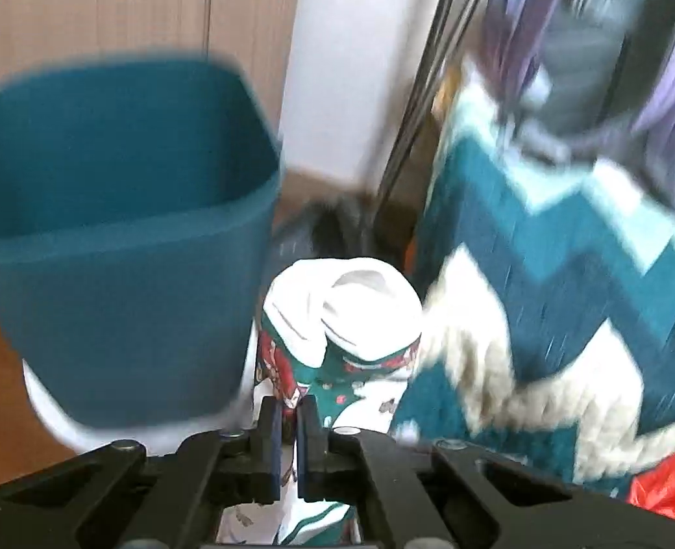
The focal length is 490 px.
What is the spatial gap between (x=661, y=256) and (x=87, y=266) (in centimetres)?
55.8

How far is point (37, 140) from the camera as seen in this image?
365mm

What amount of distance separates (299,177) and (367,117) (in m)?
0.188

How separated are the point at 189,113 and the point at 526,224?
32.8 centimetres

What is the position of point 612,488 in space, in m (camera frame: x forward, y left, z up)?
(0.433, -0.307, -0.228)

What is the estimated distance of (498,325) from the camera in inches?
13.68

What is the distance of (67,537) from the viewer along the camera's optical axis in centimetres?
5.6

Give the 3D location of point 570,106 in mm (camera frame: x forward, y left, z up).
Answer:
(503, -277, 196)

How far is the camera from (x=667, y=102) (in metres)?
0.414

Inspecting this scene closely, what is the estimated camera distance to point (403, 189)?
2.692 ft

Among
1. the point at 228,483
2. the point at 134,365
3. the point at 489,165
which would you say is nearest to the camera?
the point at 228,483

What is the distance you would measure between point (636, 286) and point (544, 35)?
28.7 cm

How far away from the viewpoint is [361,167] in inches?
35.12

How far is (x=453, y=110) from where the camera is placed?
59.9cm

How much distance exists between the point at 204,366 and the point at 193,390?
1.54 inches

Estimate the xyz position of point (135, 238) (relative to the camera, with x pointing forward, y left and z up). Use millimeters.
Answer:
(234, 103, 19)

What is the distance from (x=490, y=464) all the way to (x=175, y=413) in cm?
39.1

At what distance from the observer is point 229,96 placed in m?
0.384

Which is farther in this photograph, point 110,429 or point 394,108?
point 394,108

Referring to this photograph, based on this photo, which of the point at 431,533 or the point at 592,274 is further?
the point at 592,274

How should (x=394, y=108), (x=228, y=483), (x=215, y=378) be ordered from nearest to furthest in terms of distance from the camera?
1. (x=228, y=483)
2. (x=215, y=378)
3. (x=394, y=108)

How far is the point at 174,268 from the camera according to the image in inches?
10.27
